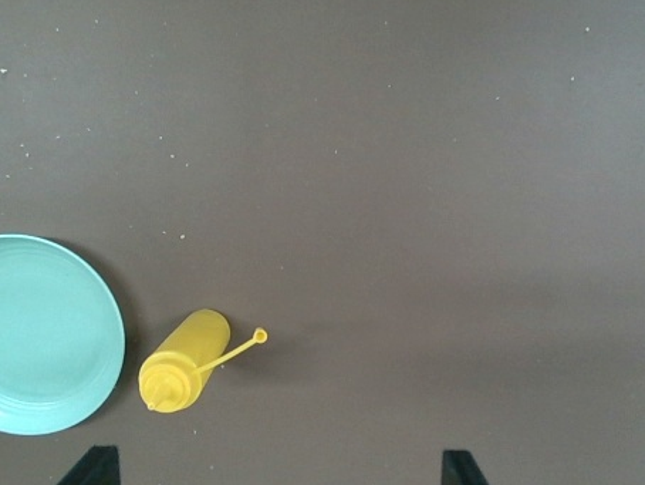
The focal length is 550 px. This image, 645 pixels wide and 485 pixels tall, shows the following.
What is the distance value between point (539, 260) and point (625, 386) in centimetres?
16.6

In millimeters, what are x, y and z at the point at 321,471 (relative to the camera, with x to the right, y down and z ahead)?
(-1, 240, 566)

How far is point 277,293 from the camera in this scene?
54.2 centimetres

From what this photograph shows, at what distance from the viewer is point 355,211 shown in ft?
1.75

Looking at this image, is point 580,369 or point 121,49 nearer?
point 121,49

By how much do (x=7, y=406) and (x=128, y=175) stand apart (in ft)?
0.86

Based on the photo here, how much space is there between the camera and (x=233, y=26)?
0.51 metres

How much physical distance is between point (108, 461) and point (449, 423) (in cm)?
48.0

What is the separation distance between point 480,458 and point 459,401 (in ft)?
0.23

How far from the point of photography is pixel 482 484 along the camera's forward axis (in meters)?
0.12

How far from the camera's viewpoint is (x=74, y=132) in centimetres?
52.1

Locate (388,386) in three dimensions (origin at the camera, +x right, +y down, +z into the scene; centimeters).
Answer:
(6.7, 14.7, 55.6)

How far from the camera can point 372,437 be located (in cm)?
56.2

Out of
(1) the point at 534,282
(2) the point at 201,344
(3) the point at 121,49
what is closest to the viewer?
(2) the point at 201,344

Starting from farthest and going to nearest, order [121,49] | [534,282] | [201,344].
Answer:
[534,282] → [121,49] → [201,344]

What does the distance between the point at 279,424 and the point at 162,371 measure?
0.20 metres

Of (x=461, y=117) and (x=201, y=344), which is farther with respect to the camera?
(x=461, y=117)

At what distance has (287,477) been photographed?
1.859ft

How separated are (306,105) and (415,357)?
269 mm

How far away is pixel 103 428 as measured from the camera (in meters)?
0.56

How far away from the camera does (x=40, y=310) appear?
0.54m

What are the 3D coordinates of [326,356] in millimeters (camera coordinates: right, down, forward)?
(4, 115, 550)

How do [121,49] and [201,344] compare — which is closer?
[201,344]
